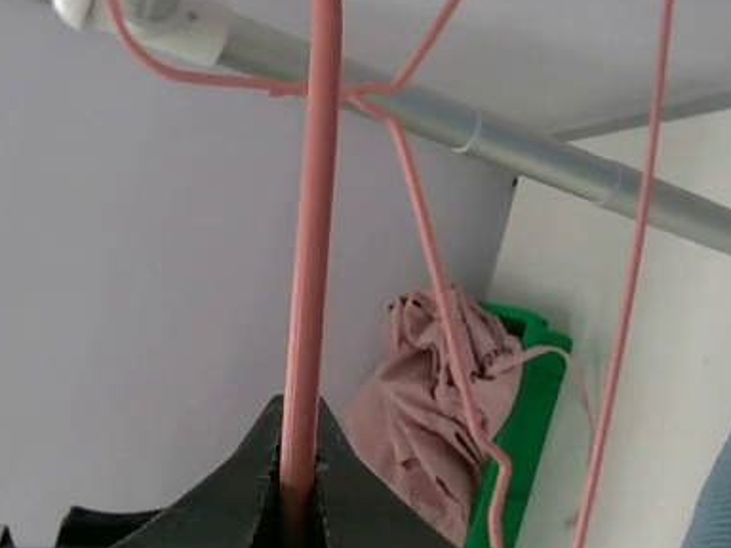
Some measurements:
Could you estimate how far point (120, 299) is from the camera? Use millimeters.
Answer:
842
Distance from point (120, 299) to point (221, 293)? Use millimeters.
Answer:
118
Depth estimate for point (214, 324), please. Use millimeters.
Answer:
883
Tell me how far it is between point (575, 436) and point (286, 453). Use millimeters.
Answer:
663
